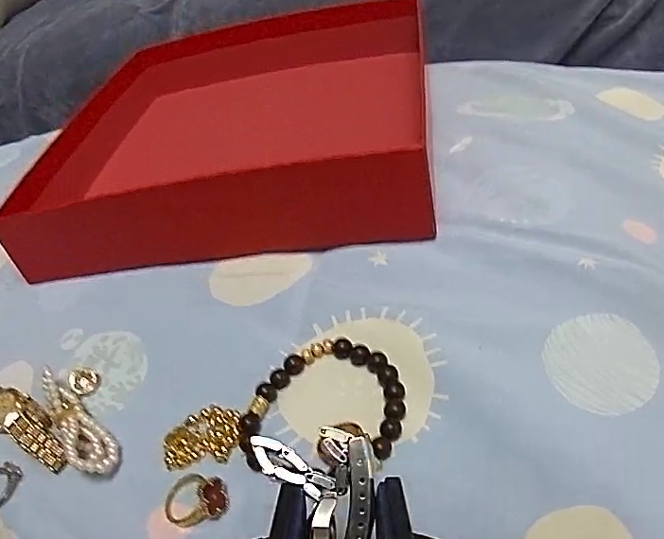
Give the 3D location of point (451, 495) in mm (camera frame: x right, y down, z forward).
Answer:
(39, 72, 175)

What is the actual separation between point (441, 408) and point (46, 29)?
104.0 centimetres

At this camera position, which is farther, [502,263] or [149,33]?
[149,33]

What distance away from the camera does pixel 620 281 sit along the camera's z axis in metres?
0.227

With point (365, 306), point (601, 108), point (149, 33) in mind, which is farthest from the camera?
point (149, 33)

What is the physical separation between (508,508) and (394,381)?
64 mm

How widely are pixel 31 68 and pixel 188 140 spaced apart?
73.6cm

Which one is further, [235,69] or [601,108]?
[235,69]

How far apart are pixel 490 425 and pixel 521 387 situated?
0.067 feet

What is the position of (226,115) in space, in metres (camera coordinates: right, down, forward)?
(-0.078, -0.115, 0.419)

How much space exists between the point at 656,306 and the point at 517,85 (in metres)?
0.210

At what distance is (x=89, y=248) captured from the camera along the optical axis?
29.2 cm

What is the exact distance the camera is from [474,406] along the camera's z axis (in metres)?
0.198

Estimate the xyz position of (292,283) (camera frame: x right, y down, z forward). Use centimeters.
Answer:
(-1.8, 0.6, 26.6)

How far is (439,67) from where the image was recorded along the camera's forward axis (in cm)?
40.9

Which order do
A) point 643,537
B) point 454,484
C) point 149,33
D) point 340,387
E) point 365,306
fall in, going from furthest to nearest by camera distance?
point 149,33 → point 365,306 → point 340,387 → point 454,484 → point 643,537

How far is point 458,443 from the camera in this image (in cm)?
18.9

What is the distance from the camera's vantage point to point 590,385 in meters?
0.195

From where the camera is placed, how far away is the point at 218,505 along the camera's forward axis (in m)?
0.185

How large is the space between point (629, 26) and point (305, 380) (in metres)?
0.752

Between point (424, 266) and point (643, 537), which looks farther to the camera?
point (424, 266)

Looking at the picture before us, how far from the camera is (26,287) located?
1.038 feet

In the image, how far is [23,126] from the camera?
0.971 m
